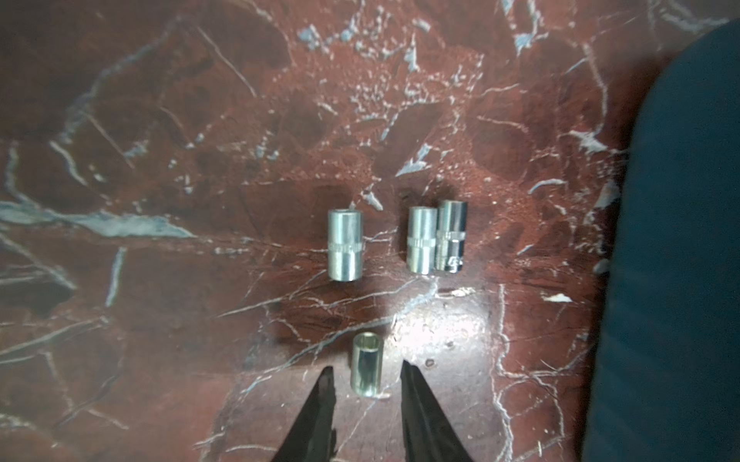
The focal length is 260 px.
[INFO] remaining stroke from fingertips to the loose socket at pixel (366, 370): 0.5 centimeters
